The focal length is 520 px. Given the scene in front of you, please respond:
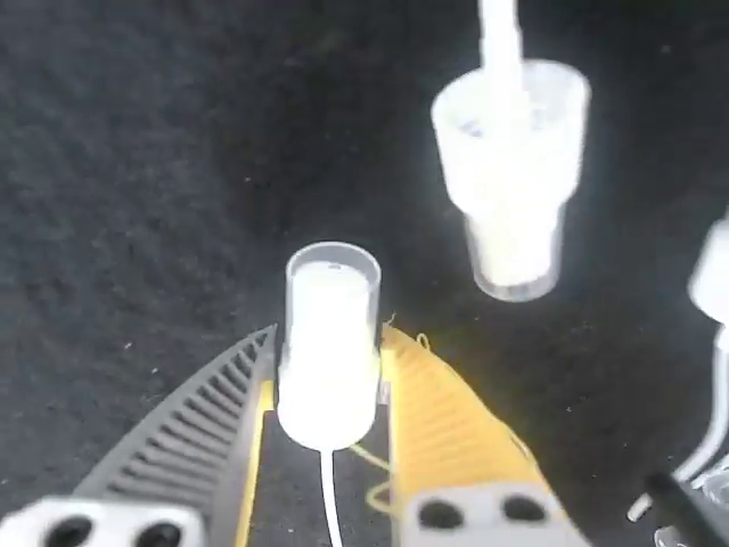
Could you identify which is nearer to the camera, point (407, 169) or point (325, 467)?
point (407, 169)

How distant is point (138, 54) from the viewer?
85 millimetres

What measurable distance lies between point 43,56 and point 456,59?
0.225ft

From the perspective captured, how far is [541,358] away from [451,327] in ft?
0.103

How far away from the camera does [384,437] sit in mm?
166

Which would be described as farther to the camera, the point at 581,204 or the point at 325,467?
the point at 325,467

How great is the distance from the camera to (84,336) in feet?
0.421

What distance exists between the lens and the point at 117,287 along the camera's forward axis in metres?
0.119

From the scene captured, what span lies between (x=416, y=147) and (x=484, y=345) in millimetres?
65

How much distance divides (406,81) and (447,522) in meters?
0.072

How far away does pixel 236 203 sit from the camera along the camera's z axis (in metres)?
0.106

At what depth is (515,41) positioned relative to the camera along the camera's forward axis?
82 millimetres

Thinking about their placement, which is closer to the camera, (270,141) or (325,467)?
(270,141)

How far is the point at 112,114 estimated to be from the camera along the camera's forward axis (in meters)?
0.092

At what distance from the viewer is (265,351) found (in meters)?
0.115

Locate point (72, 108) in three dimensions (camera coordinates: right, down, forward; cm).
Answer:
(-4.9, -2.8, 9.1)

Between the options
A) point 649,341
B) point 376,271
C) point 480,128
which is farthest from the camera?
point 649,341

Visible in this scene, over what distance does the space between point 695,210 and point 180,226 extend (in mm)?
113

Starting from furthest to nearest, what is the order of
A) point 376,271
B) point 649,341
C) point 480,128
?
point 649,341
point 376,271
point 480,128

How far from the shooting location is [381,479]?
18.4cm

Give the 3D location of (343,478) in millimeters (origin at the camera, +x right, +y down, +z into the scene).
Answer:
(-3, 74, 182)

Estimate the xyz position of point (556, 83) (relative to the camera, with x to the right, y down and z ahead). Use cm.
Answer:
(3.3, -3.0, 8.5)

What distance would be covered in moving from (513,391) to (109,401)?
0.117 metres
